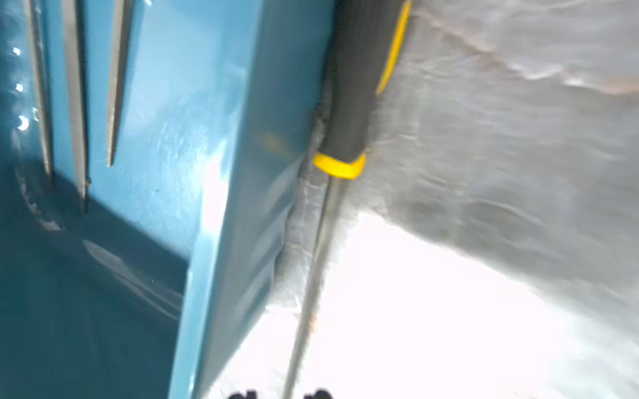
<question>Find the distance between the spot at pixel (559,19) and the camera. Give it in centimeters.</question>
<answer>Approx. 10.0 cm.</answer>
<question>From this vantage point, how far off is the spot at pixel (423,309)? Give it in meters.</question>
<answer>Approx. 0.137 m.</answer>
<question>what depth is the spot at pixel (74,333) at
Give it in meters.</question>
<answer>Approx. 0.159 m.</answer>
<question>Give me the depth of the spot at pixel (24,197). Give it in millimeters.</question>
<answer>Approx. 189 mm.</answer>
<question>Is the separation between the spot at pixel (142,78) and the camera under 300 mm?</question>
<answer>Yes.</answer>
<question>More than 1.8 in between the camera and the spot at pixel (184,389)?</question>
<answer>Yes.</answer>
